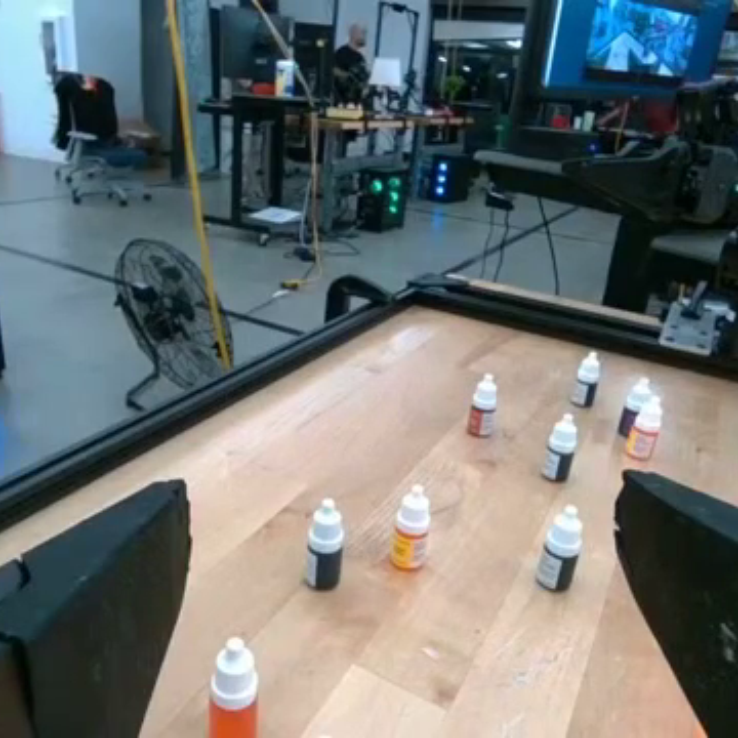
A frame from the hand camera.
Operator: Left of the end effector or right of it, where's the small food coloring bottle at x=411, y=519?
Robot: Right.
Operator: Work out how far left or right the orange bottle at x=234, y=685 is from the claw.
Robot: Left 5.0 cm.
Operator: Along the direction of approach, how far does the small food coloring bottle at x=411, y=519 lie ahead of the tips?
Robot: ~21.6 cm.
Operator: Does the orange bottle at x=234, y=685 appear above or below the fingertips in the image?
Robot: Below.
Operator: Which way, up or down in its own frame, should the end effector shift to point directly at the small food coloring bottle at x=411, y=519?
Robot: Down.
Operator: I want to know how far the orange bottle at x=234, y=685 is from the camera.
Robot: ~25.3 cm.
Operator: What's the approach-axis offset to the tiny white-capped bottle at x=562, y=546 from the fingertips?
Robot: ~20.6 cm.
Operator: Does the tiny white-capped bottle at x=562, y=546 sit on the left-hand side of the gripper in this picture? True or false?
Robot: False.
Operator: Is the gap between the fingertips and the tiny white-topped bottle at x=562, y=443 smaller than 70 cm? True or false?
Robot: True.
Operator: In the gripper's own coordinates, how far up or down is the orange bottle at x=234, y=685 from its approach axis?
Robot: Down 14.2 cm.
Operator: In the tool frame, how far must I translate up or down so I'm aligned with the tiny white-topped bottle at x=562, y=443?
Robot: Down 14.5 cm.
